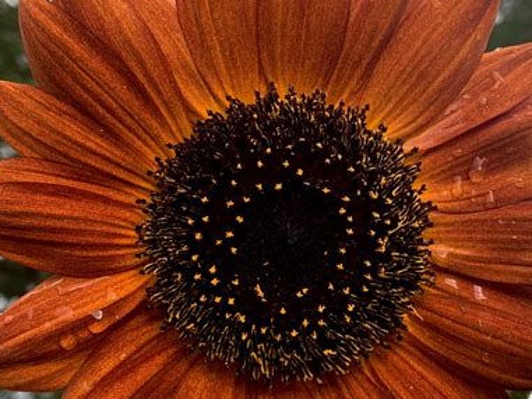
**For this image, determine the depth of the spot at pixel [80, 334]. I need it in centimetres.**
29.2 centimeters

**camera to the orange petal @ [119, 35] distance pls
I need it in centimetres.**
28.9 centimeters

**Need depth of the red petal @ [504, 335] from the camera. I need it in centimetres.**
29.8 centimeters

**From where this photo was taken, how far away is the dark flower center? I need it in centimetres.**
31.1 centimeters

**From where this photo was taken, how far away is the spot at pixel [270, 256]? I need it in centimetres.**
31.1 centimeters

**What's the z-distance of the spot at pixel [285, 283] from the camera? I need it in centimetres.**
31.4 centimeters

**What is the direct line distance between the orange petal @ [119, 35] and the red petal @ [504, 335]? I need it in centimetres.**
10.2 centimeters

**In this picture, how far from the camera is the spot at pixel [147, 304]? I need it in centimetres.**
30.8 centimeters

